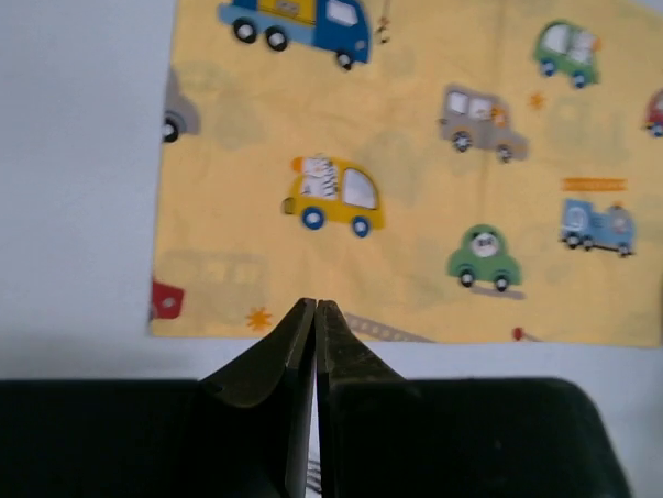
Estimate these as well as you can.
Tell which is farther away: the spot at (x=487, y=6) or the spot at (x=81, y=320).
The spot at (x=487, y=6).

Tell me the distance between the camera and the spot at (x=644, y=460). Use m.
0.506m.

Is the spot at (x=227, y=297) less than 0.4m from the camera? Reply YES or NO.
YES.

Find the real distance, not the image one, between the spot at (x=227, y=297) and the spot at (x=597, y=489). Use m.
0.307m.

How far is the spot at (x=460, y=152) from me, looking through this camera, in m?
0.387m.

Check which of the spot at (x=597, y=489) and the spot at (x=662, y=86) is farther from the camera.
The spot at (x=662, y=86).

